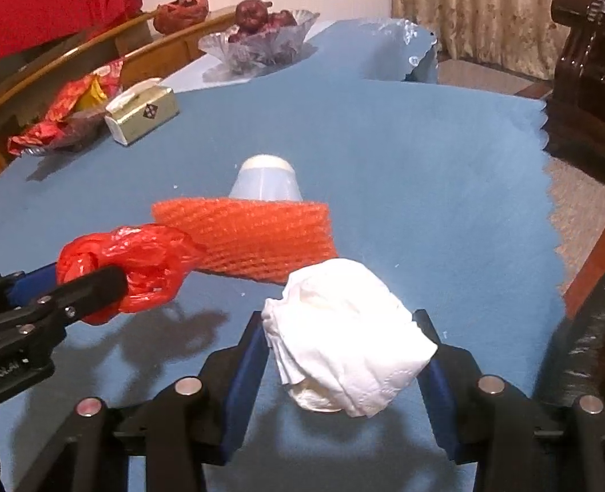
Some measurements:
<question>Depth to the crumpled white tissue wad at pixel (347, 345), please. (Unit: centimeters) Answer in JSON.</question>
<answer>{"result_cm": 9.3}</answer>
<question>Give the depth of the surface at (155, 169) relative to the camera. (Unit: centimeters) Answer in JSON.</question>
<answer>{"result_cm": 43.6}</answer>
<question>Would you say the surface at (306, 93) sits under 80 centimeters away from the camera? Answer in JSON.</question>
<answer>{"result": true}</answer>
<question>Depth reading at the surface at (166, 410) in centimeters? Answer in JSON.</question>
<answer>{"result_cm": 6.9}</answer>
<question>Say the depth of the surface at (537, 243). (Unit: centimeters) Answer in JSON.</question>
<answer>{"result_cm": 22.6}</answer>
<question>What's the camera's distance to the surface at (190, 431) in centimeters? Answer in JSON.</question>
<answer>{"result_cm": 6.6}</answer>
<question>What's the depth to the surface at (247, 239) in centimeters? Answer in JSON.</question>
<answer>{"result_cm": 23.2}</answer>
